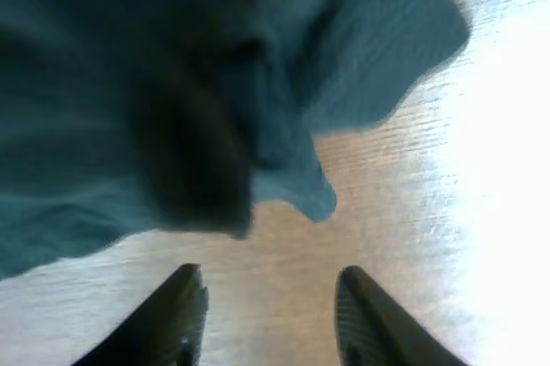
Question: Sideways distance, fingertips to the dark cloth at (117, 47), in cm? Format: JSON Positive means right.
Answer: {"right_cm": -4.9}

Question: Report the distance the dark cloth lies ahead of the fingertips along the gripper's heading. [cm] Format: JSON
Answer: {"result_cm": 6.3}

